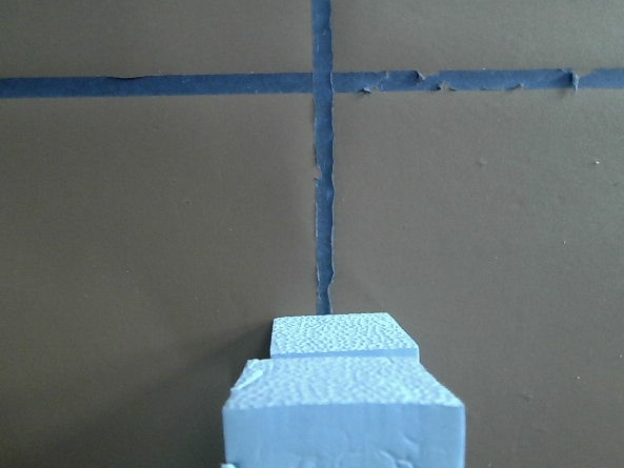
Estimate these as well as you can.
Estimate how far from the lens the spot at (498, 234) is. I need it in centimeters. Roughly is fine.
25 cm
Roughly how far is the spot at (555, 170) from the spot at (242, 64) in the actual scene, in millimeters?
167 mm
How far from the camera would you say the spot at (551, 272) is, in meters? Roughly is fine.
0.26 m
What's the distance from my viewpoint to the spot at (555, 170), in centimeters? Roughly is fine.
25 cm
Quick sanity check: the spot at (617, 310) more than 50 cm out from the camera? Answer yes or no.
no
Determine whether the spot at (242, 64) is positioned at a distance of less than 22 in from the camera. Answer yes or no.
yes
